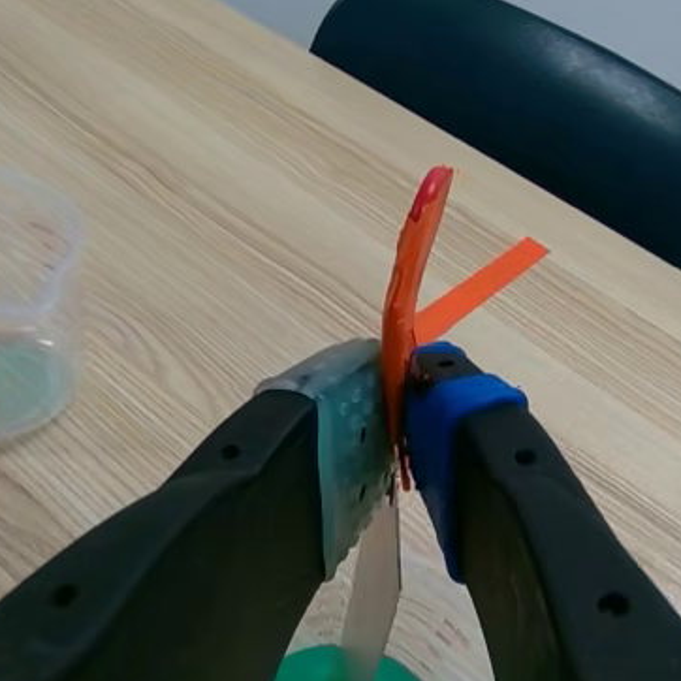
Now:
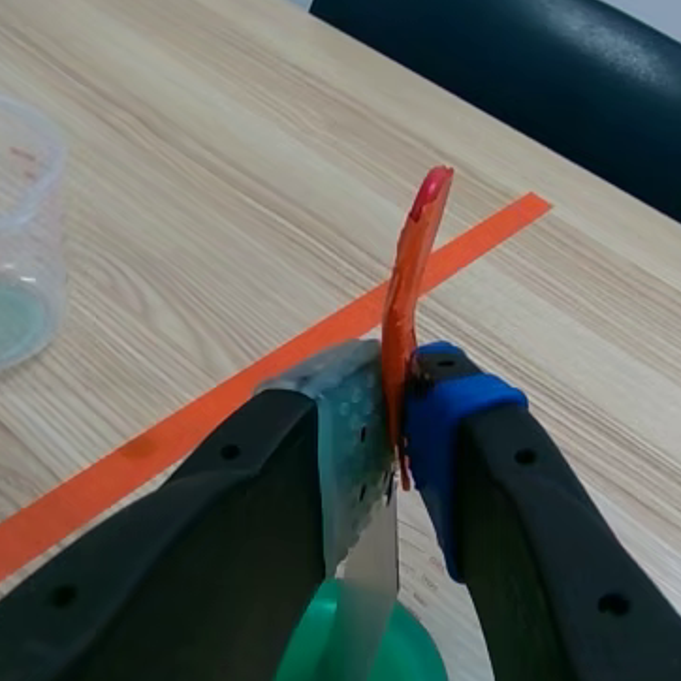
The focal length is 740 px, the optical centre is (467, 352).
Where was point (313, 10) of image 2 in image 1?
[313, 49]
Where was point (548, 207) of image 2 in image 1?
[545, 253]
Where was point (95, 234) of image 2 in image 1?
[107, 290]
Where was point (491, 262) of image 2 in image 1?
[490, 311]
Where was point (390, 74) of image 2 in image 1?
[390, 115]
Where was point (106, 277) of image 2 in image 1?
[119, 335]
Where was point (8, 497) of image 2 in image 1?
[30, 562]
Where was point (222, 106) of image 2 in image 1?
[228, 153]
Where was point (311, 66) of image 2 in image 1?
[313, 109]
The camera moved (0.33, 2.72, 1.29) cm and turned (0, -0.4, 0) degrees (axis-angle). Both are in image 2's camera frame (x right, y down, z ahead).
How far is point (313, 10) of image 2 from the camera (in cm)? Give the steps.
In image 1: (313, 49)
Lens distortion: small
With the camera's turn undone = (313, 49) rotated by (0, 0.4, 0) degrees = (318, 49)
Shift in y = 49 - 10 = 39 px
Pixels from centre = 49 - 352 = -303 px
Depth = (focal length * move down - pixels from centre * move ahead) / shift = (740 * 2.72 - (-303) * 1.29) / 39 = (2012.8 - (-390.87)) / 39 = 2403.67 / 39 = 61.6 cm
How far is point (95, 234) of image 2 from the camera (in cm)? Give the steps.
In image 1: (107, 290)
Lens distortion: small
With the camera's turn undone = (107, 290) rotated by (0, 0.4, 0) degrees = (113, 290)
Shift in y = 290 - 234 = 56 px
Pixels from centre = 290 - 352 = -62 px
Depth = (focal length * move down - pixels from centre * move ahead) / shift = (740 * 2.72 - (-62) * 1.29) / 56 = (2012.8 - (-79.98)) / 56 = 2092.78 / 56 = 37.4 cm
